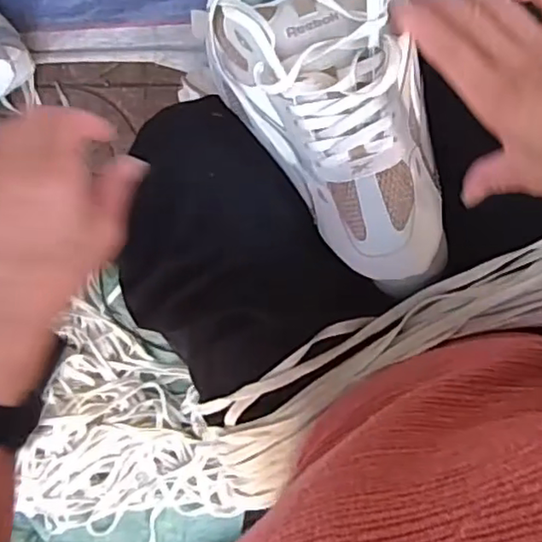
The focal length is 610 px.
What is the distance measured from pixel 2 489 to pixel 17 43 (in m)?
0.598

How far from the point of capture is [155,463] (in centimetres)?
87.9

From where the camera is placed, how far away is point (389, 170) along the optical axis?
40.3 cm

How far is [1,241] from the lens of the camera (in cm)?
35.6

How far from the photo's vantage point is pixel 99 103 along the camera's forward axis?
2.648ft

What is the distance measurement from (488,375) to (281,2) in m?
0.258

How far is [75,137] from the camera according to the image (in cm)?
37.0

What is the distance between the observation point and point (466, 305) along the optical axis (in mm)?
429

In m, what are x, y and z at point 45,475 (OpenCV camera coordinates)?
(-0.299, 0.260, 0.854)

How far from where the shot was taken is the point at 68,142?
0.368 m

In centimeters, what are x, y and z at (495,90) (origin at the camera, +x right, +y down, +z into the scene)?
(12.5, -10.3, 33.1)

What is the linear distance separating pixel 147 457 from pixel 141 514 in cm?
10.1

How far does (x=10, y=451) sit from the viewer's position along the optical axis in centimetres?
36.3

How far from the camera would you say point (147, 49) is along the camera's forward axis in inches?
30.90

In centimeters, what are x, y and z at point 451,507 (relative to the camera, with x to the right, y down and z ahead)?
(6.9, 8.7, 25.0)
